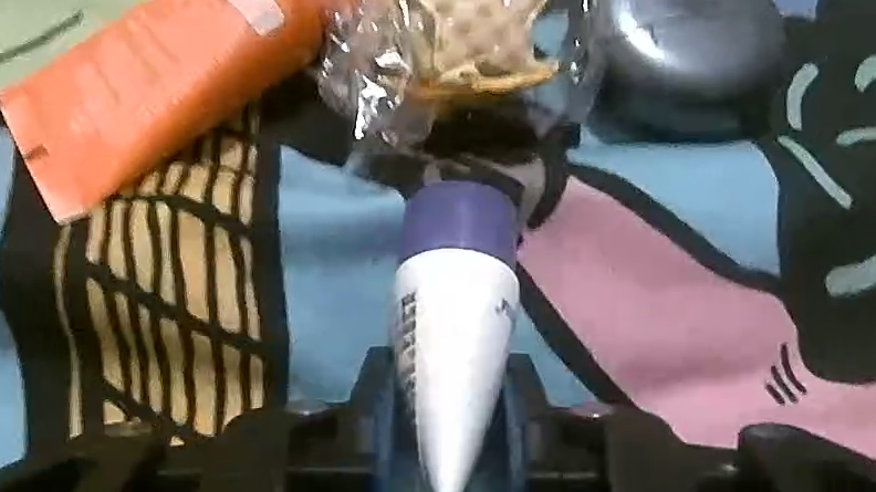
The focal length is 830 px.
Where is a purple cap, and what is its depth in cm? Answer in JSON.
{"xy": [447, 215], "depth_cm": 14.9}
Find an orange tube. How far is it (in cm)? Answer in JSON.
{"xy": [122, 101], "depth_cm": 18.2}
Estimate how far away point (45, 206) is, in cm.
16.7
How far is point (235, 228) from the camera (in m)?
0.17
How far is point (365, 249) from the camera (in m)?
0.17
